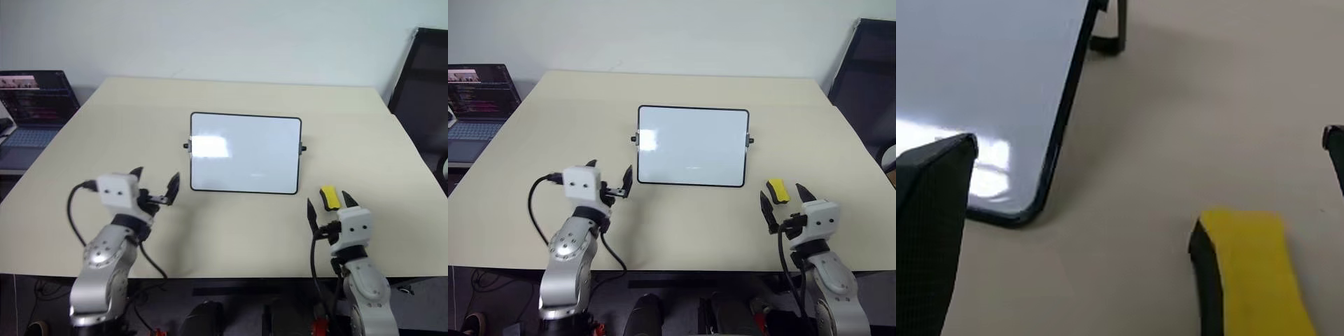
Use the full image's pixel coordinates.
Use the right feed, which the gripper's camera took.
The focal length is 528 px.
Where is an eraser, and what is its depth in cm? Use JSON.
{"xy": [1255, 316], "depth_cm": 18.5}
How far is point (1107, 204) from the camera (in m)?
0.242
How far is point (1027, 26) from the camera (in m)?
0.250
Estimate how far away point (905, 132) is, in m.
0.234
